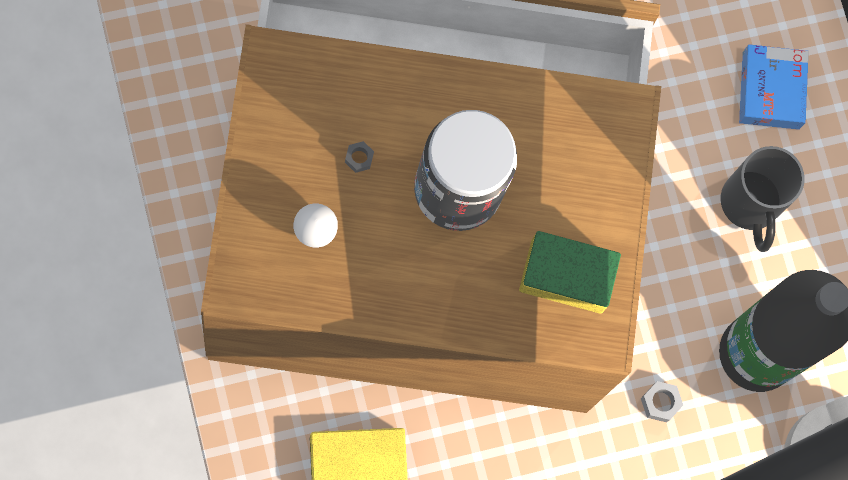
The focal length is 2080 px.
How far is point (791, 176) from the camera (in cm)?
228.9
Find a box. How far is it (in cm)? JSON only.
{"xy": [774, 87], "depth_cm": 235.1}
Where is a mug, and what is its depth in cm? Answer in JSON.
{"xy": [762, 192], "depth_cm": 234.8}
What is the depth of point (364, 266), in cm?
203.5
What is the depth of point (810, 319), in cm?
203.9
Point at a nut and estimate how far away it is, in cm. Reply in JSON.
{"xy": [362, 148], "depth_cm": 205.0}
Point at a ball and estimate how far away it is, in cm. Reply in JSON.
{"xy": [315, 225], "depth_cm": 199.7}
